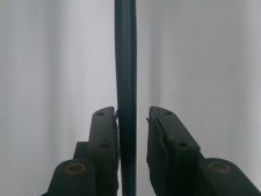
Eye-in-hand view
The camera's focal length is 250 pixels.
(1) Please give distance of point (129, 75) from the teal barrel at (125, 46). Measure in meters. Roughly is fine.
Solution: Approximately 0.01 meters
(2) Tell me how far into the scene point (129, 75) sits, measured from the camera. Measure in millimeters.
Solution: Approximately 78 millimeters
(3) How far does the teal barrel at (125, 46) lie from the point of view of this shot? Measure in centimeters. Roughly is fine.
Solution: Approximately 8 centimeters
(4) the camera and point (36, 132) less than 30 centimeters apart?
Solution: Yes
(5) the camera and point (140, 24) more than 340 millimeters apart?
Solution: No
